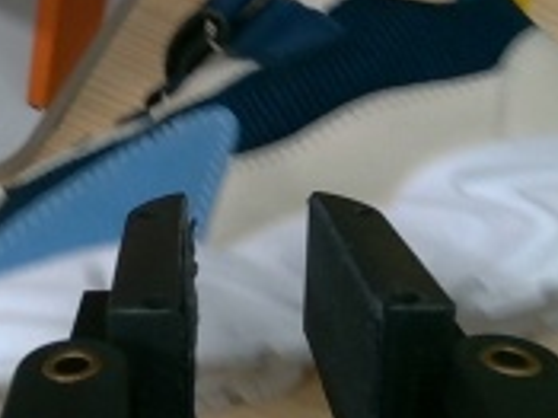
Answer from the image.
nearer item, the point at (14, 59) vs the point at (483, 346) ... the point at (483, 346)
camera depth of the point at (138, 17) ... 24.3 centimetres
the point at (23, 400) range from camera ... 6.2 centimetres
